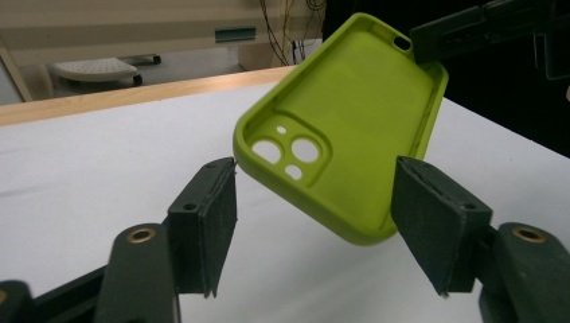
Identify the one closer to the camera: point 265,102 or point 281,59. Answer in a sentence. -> In the comparison between point 265,102 and point 281,59, the closer to the camera is point 265,102.
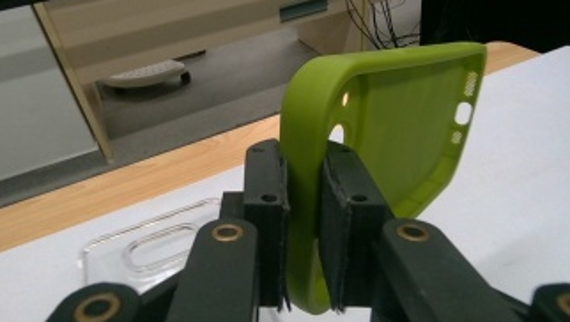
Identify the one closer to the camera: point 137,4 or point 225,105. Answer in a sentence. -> In the comparison between point 137,4 and point 225,105, the closer to the camera is point 137,4.
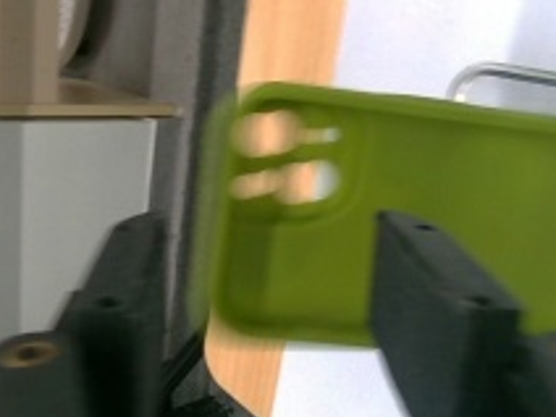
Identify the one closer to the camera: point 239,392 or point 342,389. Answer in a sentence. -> In the comparison between point 239,392 and point 342,389, the closer to the camera is point 342,389.
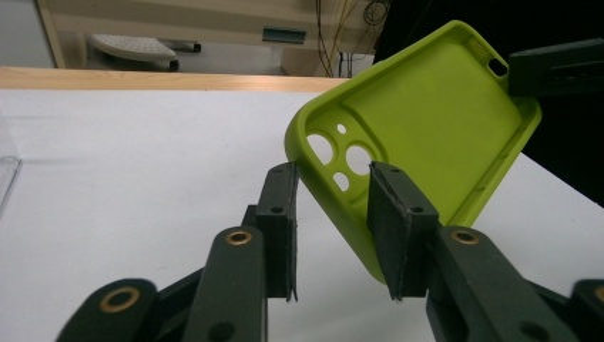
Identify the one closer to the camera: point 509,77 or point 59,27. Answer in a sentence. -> In the comparison between point 509,77 and point 59,27, the closer to the camera is point 509,77.
